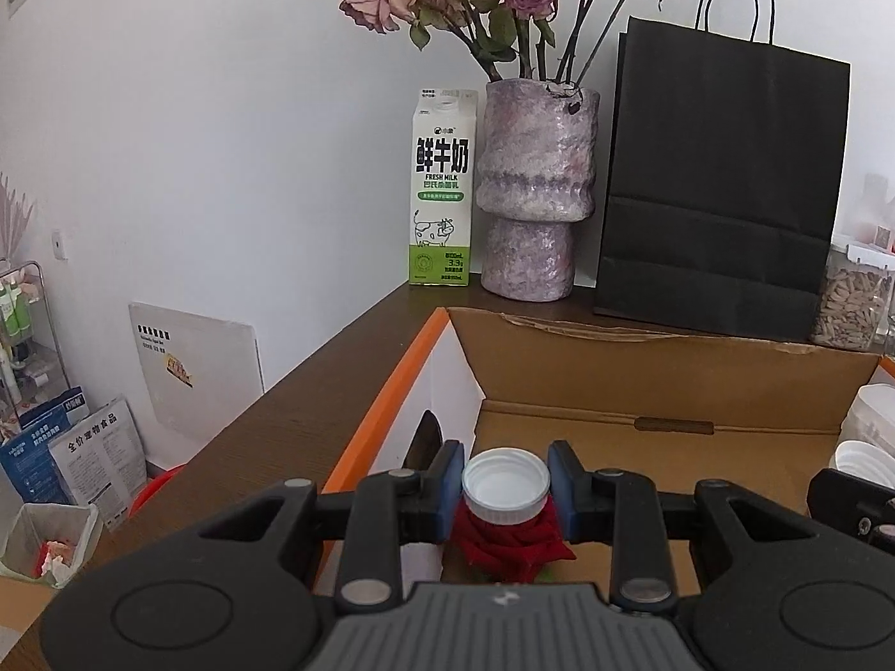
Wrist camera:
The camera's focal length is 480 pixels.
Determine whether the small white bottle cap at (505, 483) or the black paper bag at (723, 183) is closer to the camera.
Looks like the small white bottle cap.
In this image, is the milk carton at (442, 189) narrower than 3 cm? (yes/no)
No.
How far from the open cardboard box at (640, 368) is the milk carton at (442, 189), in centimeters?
Around 33.0 cm.
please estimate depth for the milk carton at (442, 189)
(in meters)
I'd say 0.522 m.
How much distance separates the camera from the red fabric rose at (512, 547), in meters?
Depth: 0.183 m.
